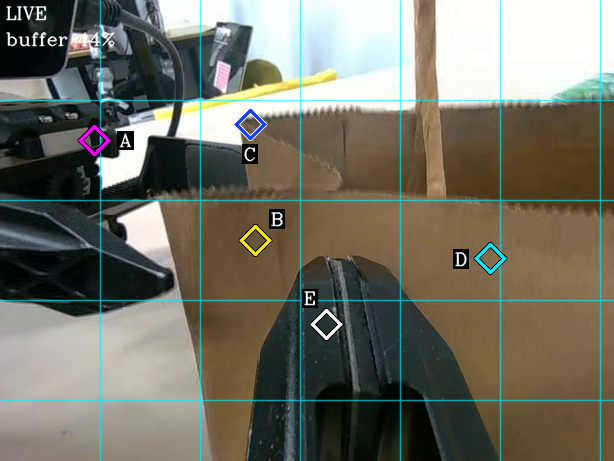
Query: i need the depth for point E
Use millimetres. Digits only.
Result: 64
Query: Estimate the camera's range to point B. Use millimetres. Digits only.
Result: 95
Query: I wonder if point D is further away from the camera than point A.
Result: nope
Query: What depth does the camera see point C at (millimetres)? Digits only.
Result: 128
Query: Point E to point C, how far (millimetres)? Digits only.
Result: 86
